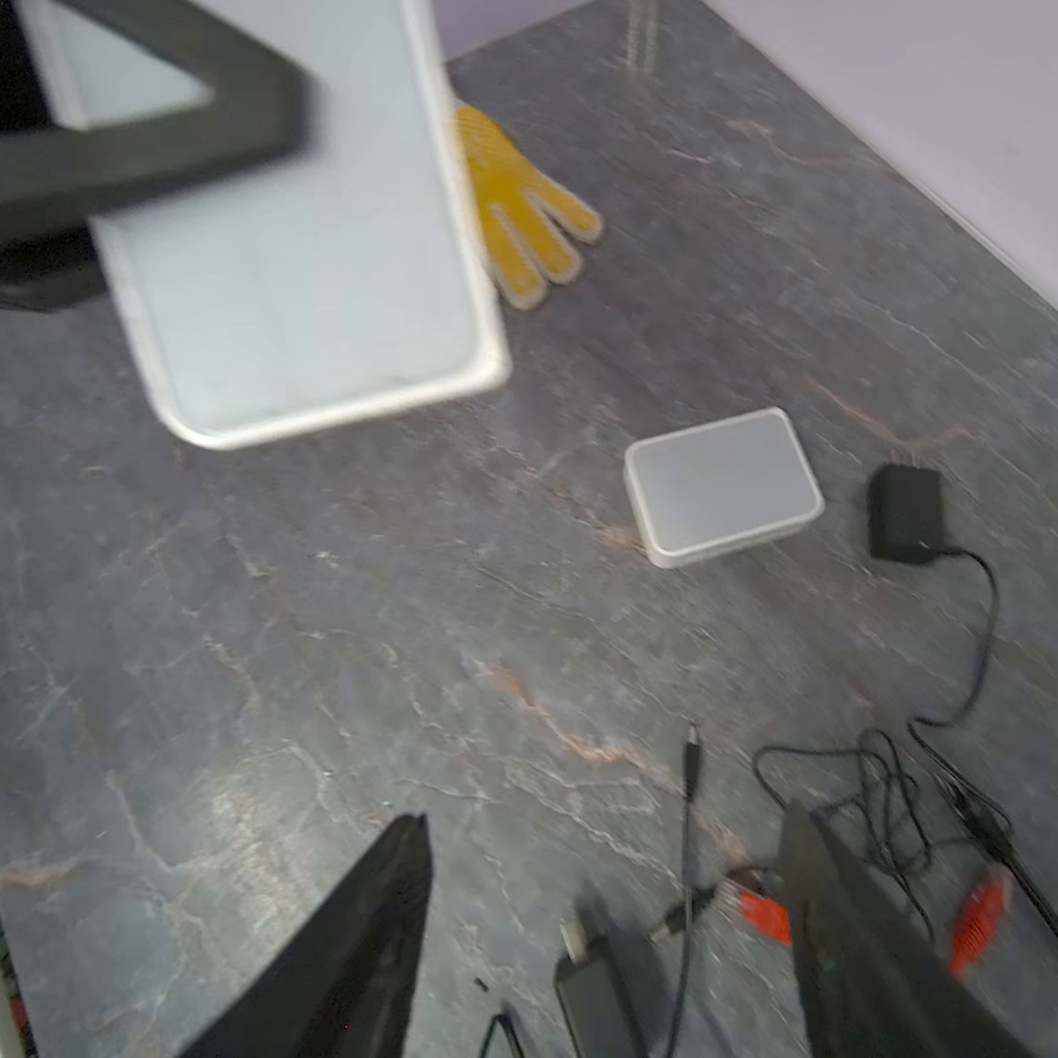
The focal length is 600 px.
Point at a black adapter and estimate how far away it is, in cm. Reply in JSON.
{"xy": [905, 494], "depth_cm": 34.5}
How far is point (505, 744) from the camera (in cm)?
31.0
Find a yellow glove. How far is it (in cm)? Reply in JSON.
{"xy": [522, 200], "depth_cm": 44.4}
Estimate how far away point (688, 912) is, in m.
0.283
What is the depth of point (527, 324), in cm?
41.1
